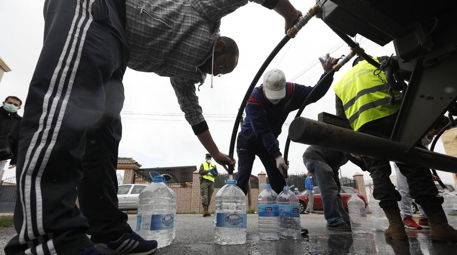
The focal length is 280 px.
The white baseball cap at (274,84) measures 0.2 metres across.
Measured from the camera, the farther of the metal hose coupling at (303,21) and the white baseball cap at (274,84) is the white baseball cap.
